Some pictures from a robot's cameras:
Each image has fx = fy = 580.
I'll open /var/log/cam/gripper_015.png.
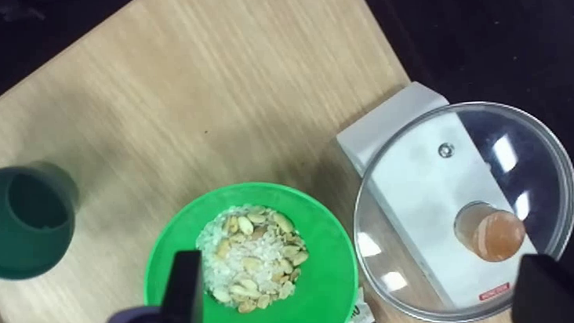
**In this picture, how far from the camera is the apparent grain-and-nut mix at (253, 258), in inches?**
18.6

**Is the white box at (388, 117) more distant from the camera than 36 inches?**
no

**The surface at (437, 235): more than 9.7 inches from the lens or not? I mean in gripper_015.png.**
yes

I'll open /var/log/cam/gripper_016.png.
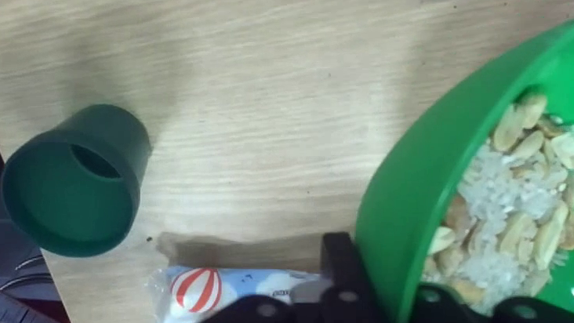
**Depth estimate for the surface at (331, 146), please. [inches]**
15.1

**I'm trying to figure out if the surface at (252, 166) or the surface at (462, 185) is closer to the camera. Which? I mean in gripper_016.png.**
surface at (462, 185)

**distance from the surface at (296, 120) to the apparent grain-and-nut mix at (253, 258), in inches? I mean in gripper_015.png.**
4.7

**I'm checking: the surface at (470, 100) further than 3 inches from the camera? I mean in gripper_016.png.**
yes

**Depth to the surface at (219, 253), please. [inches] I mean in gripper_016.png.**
16.5

